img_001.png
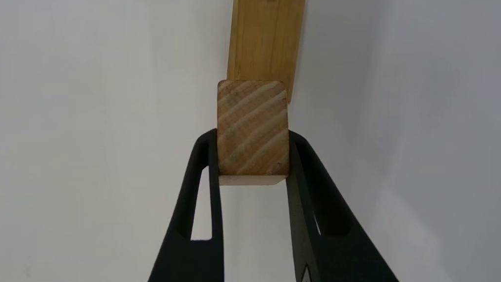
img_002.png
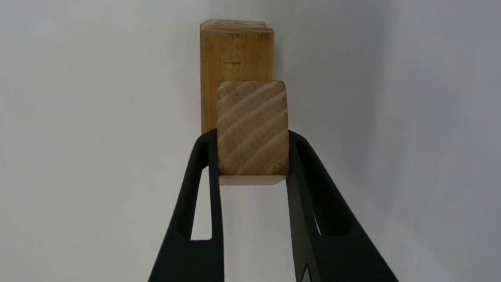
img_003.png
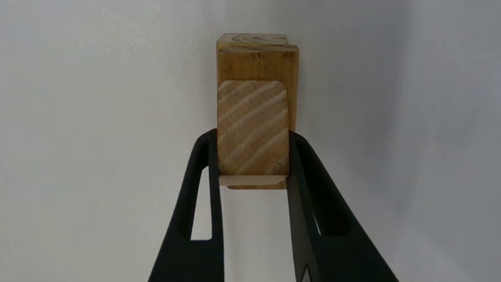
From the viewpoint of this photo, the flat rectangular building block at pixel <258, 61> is 10.0 cm away.
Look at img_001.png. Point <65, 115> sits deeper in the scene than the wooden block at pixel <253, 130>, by 10.4 cm.
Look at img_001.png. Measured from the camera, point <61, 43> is 19.5 cm away.
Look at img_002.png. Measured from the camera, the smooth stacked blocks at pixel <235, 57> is 12.8 cm away.
